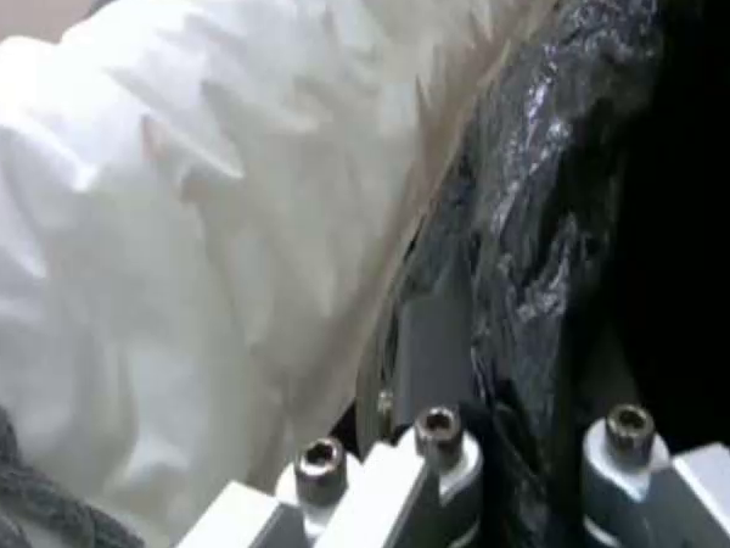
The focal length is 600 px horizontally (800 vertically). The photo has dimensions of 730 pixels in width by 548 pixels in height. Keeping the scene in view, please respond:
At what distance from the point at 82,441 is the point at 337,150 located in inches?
9.03

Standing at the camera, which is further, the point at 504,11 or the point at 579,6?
the point at 504,11

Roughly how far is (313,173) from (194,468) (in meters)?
0.174

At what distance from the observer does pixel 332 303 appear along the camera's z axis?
1.436ft

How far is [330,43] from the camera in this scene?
48.7 cm

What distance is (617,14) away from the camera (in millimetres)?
115

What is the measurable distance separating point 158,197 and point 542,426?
0.309m

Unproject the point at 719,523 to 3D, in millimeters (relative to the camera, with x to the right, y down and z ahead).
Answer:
(44, 23, 67)

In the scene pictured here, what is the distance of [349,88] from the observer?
483 mm

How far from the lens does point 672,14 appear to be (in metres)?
0.116

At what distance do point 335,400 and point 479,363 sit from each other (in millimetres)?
356

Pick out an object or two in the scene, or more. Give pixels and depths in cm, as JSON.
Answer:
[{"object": "black bag liner", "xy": [539, 255], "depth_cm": 10.1}]

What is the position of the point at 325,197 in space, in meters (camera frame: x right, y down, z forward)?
(-0.027, -0.042, 0.440)

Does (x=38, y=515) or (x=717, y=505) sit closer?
(x=717, y=505)

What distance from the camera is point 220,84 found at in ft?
1.349

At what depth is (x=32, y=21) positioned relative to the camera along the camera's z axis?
1.817 meters

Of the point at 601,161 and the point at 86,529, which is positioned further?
the point at 86,529

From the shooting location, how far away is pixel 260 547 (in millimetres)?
81
